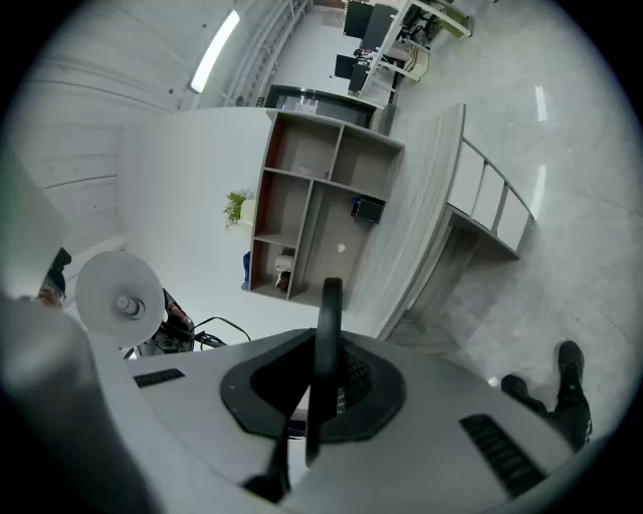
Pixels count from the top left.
Nearer to camera: the spot at <317, 169>, or the spot at <195, 284>?
The spot at <317, 169>
quick q: the spot at <251, 347> under 0.2 metres from the cam? Yes or no?
Yes
The spot at <298, 135> is further than the spot at <329, 121> by how much?
About 0.110 metres
Estimate how far the spot at <298, 135> lies from the spot at <328, 354> in the physical scene.
About 0.834 metres
I need to know: is the spot at <328, 354> over 0.15 metres from the camera? Yes or no?
No
Guess how far the spot at <269, 195> is from the lens.
About 0.696 metres
